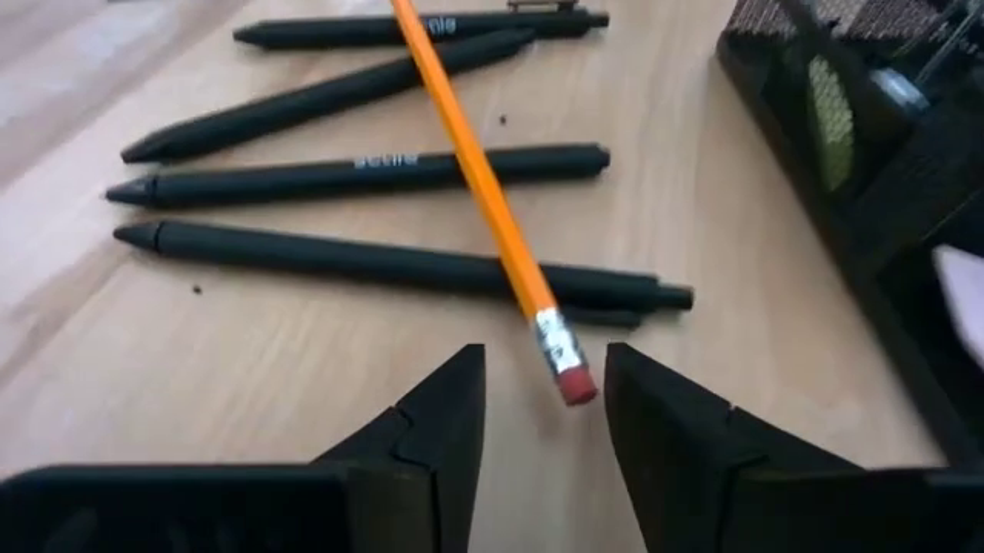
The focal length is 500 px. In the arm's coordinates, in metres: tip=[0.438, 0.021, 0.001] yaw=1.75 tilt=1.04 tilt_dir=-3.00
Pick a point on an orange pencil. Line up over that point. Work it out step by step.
Orange pencil: pixel (538, 304)
Spot straight below the gripper: (542, 363)
Offset right in the image ≈ -0.003 m
Offset up in the image ≈ 0.009 m
Image right, in the arm's axes = (cos(yaw), sin(yaw)) = (cos(1.75), sin(1.75)) = (-0.178, 0.984)
Image up, in the arm's axes = (-sin(yaw), cos(yaw)) = (-0.984, -0.178)
Move = offset right · image right + offset up · image up = -0.003 · (-0.178, 0.984) + 0.009 · (-0.984, -0.178) = (-0.008, -0.005) m
Goal = tip + move = (0.438, 0.021) + (-0.008, -0.005) = (0.430, 0.016) m
Length of the move = √((-0.008)² + (-0.005)²) = 0.009 m
Lined up before the move (within 0.02 m)? 0.009 < 0.02, so yes
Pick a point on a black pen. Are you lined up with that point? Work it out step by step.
Black pen: pixel (196, 137)
Spot straight below the gripper: (542, 363)
Offset right in the image ≈ -0.099 m
Offset up in the image ≈ 0.069 m
Image right, in the arm's axes = (cos(yaw), sin(yaw)) = (cos(1.75), sin(1.75)) = (-0.178, 0.984)
Image up, in the arm's axes = (-sin(yaw), cos(yaw)) = (-0.984, -0.178)
Move = offset right · image right + offset up · image up = -0.099 · (-0.178, 0.984) + 0.069 · (-0.984, -0.178) = (-0.050, -0.110) m
Goal = tip + move = (0.438, 0.021) + (-0.050, -0.110) = (0.388, -0.089) m
Length of the move = √((-0.050)² + (-0.110)²) = 0.121 m
Lined up (within 0.02 m)? 0.121 ≥ 0.02, so no
